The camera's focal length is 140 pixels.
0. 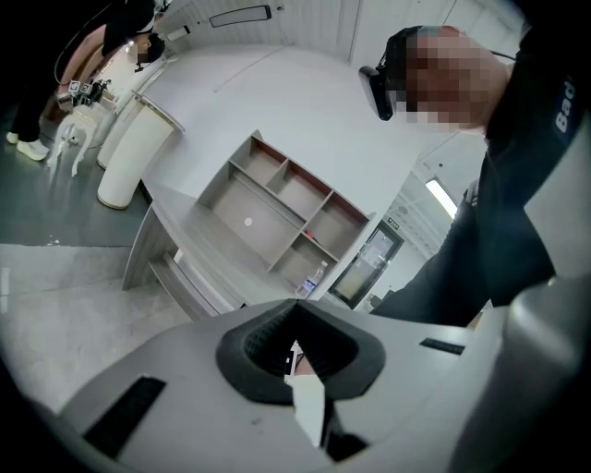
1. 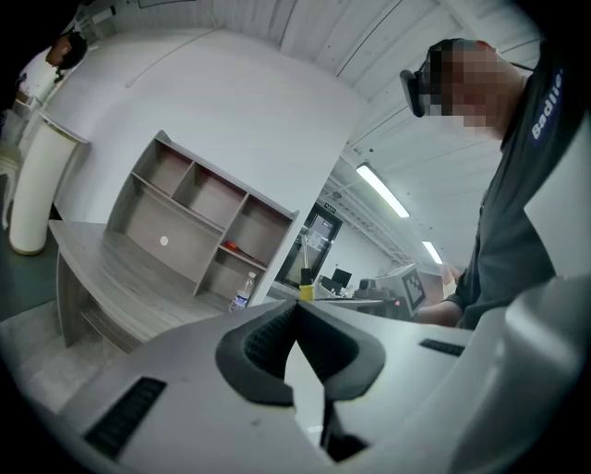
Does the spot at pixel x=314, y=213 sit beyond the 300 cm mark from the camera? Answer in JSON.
{"result": true}

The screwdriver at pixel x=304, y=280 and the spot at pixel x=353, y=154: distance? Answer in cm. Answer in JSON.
{"result_cm": 231.5}

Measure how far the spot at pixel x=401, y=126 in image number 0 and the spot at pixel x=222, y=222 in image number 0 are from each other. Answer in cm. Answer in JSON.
{"result_cm": 153.6}

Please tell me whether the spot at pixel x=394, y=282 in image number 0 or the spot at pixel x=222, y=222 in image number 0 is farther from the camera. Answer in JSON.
{"result": "spot at pixel x=394, y=282 in image number 0"}

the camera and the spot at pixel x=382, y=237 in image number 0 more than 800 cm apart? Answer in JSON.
{"result": false}

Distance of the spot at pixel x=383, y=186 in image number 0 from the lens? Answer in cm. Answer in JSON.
{"result_cm": 79.7}

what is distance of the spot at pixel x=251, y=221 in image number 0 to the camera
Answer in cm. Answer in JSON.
{"result_cm": 83.2}

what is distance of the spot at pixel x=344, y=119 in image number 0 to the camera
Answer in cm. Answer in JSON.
{"result_cm": 83.1}

